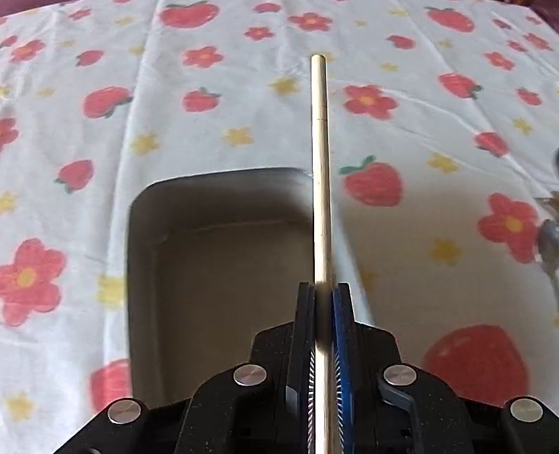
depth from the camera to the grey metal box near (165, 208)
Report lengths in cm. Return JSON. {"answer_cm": 25.2}
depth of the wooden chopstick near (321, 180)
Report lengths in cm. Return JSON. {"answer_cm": 13.0}
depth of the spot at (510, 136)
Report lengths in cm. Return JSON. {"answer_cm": 36.2}
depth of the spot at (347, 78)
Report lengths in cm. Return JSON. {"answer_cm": 39.8}
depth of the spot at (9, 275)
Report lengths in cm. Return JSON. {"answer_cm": 25.4}
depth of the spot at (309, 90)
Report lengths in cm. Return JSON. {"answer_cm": 38.2}
